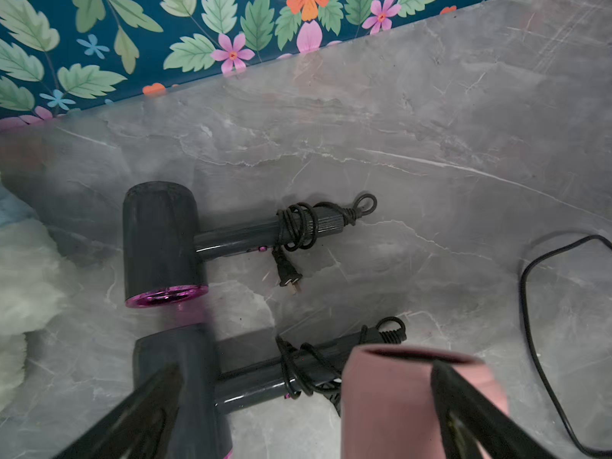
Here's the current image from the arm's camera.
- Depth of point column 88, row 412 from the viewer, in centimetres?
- 26.9 centimetres
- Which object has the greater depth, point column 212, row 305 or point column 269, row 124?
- point column 269, row 124
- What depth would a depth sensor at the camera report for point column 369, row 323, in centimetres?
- 29.2 centimetres
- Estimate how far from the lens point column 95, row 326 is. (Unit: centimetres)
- 29.4 centimetres
